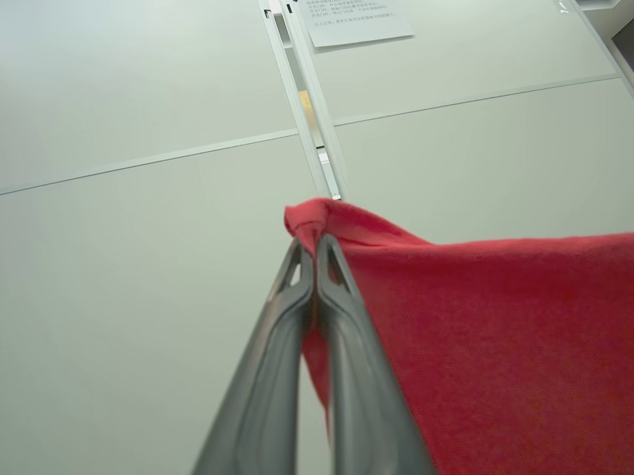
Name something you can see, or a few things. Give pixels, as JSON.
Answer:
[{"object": "garment", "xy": [510, 330]}]

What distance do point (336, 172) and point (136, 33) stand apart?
2.316 ft

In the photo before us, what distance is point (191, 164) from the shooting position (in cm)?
75.8

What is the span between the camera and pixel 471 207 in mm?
812

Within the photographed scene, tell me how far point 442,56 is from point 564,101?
396mm

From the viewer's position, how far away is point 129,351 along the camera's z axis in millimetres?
622

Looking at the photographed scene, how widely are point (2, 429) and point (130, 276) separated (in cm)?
34.9

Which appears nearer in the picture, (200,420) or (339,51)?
(200,420)

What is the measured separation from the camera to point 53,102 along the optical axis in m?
0.77

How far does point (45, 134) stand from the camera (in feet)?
2.43

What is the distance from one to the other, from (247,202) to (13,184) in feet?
1.78

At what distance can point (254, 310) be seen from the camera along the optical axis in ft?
2.21

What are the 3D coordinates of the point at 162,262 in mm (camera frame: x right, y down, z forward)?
(-333, 55, 680)

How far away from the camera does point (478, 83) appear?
3.107 ft

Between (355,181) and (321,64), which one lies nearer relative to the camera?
(355,181)

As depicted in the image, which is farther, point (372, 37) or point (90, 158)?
point (372, 37)

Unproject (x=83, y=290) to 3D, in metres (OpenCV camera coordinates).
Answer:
(-0.483, 0.111, 0.643)

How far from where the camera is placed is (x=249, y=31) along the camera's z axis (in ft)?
3.00
